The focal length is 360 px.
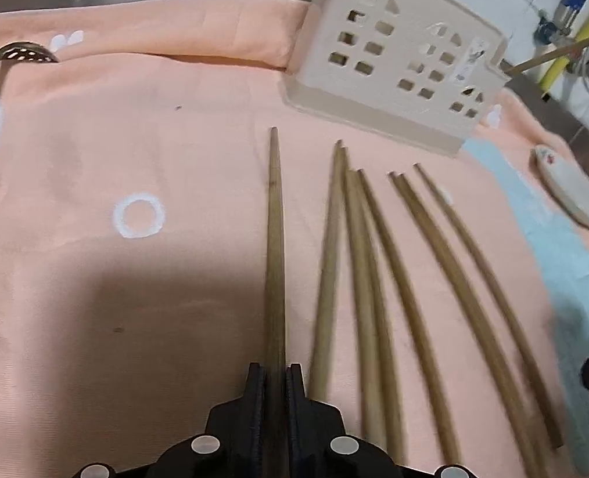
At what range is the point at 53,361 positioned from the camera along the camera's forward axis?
0.100 m

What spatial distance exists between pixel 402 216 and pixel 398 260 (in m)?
0.047

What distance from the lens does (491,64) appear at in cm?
25.7

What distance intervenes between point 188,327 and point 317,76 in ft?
0.728

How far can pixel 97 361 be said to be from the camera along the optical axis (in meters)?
0.107

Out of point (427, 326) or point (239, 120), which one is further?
point (239, 120)

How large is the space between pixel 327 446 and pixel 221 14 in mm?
329

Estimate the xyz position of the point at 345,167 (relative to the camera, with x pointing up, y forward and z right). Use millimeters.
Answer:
(48, 237, 34)

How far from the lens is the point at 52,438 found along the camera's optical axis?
3.25 inches

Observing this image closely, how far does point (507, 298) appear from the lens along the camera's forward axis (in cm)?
21.6

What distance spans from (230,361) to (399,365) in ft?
0.252

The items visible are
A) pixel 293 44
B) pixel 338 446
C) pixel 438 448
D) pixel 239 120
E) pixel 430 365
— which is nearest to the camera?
pixel 338 446

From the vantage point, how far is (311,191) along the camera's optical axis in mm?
210

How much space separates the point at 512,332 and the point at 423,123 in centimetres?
19.9

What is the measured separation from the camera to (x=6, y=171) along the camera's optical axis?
145mm

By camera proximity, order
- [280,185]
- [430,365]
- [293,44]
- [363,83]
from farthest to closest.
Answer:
1. [293,44]
2. [363,83]
3. [280,185]
4. [430,365]

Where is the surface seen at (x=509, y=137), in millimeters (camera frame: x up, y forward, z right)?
(170, 478, 339)

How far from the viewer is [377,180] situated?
24.7 cm

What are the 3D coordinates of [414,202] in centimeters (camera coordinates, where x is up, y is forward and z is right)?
(2.7, 24.3, 8.4)

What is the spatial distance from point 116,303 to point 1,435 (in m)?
0.069

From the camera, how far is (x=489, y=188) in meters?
0.329

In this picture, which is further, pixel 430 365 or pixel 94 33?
pixel 94 33

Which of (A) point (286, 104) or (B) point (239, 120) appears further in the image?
(A) point (286, 104)
